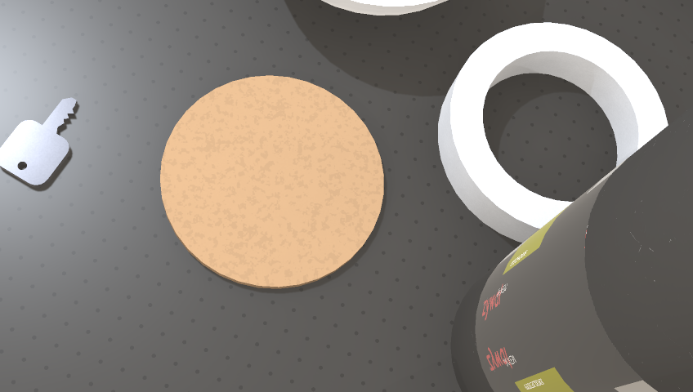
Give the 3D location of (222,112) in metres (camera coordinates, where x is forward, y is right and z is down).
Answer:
(0.429, -0.058, -0.039)

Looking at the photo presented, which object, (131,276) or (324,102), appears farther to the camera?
(324,102)

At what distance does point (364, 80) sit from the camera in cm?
44.9

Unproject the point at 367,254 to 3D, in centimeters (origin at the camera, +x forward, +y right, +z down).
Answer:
(42.2, 1.0, 2.7)

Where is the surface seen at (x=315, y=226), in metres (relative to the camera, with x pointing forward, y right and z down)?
(0.418, -0.014, 0.014)

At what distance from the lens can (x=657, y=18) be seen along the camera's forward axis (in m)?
0.486

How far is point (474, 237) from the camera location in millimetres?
432

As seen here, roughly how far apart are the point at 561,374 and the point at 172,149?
20.6 cm

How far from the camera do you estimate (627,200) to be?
0.246m

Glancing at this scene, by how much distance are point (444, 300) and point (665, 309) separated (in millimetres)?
195

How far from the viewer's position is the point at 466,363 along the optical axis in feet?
1.285

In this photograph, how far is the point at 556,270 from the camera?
0.290 metres

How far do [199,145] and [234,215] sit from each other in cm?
3.7

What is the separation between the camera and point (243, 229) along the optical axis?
1.354 ft

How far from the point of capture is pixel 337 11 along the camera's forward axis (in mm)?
459

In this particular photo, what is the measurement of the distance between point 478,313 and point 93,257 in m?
0.168

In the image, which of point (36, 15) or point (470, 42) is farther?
point (470, 42)

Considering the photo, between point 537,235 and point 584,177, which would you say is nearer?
point 537,235

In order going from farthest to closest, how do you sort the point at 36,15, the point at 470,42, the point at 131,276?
1. the point at 470,42
2. the point at 36,15
3. the point at 131,276

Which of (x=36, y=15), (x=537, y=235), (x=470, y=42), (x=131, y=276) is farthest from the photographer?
(x=470, y=42)

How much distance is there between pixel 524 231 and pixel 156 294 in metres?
0.167

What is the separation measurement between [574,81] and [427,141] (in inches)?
3.31

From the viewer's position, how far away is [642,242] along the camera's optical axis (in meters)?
0.233
